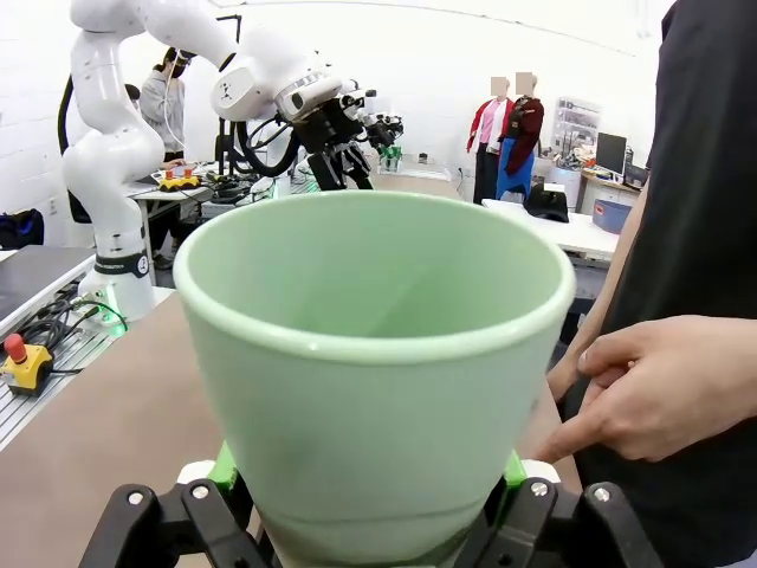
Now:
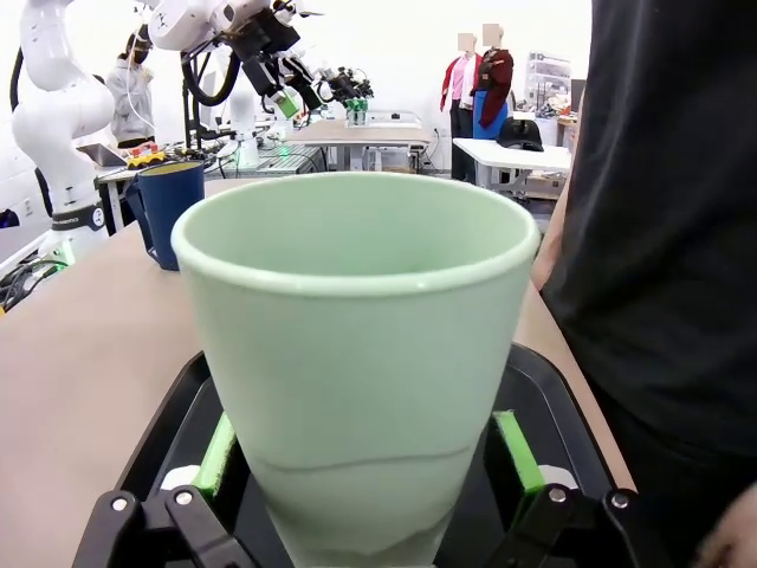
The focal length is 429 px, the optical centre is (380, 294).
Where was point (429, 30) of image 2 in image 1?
[464, 70]
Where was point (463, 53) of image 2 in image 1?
[494, 97]
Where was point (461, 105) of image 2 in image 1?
[488, 149]
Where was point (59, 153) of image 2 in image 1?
[109, 200]
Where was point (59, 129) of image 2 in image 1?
[110, 177]
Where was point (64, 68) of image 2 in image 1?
[117, 111]
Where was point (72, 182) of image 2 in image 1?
[120, 230]
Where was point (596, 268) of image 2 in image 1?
hidden
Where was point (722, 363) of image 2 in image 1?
[690, 516]
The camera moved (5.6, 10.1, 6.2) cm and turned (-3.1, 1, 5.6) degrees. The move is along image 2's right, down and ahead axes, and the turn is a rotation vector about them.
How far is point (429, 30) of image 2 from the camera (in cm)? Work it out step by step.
Same point in image 1: (464, 70)
Lens distortion: too large to triangulate
Depth ≈ 382.7 cm
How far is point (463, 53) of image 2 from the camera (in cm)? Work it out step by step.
Same point in image 1: (494, 97)
Lens distortion: too large to triangulate
Depth ≈ 385.1 cm
